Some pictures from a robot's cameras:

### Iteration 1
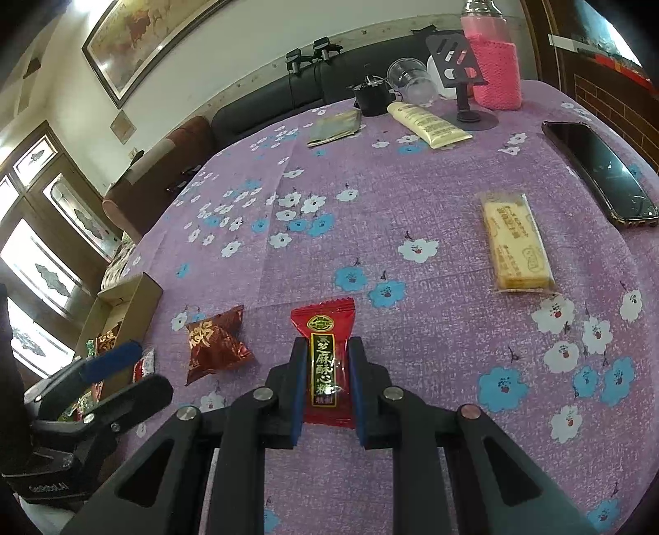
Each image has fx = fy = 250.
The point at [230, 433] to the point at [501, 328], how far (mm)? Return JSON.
{"answer_mm": 132}
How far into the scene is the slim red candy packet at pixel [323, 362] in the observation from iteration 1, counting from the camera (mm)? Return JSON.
{"answer_mm": 111}
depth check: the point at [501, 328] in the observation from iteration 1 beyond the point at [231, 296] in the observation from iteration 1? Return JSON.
{"answer": false}

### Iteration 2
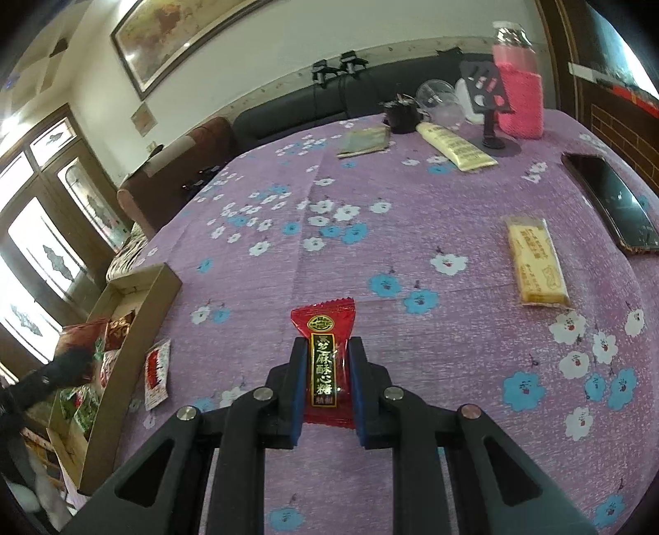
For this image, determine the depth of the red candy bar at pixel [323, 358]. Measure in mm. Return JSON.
{"answer_mm": 114}
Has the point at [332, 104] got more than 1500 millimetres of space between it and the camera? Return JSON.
{"answer": false}
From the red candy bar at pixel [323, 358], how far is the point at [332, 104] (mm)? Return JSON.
{"answer_mm": 1435}
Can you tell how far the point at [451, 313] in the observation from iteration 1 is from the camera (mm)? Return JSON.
{"answer_mm": 129}
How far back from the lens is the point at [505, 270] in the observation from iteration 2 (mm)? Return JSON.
{"answer_mm": 146}
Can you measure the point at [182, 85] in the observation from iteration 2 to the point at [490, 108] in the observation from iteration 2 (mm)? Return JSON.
{"answer_mm": 2236}
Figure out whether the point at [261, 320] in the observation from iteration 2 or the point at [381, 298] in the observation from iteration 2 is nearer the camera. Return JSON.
{"answer": "point at [381, 298] in the observation from iteration 2"}
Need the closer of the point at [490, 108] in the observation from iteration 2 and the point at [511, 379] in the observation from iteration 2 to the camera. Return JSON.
{"answer": "point at [511, 379] in the observation from iteration 2"}
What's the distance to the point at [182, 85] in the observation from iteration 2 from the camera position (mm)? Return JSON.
{"answer_mm": 1336}
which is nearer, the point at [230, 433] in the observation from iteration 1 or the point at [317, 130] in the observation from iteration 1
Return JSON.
{"answer": "point at [230, 433] in the observation from iteration 1"}
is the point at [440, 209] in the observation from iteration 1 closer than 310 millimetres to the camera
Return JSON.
{"answer": true}
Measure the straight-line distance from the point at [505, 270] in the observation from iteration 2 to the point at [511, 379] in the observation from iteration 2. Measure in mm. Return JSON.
{"answer_mm": 78}
